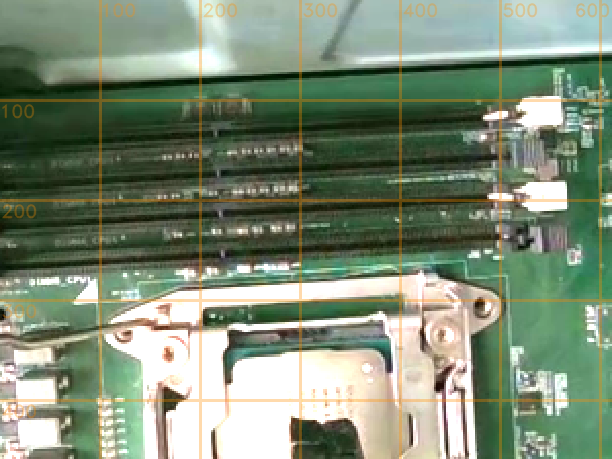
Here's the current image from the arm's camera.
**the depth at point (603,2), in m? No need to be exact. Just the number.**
0.13

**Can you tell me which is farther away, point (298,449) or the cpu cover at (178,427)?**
cpu cover at (178,427)

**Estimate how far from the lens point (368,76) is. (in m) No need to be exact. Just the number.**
0.18

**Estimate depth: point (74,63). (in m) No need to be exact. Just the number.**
0.17

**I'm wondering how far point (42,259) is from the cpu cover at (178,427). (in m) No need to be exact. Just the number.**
0.06

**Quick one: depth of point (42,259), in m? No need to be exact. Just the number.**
0.18

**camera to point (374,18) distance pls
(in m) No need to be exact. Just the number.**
0.13

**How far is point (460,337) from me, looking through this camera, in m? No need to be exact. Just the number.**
0.18

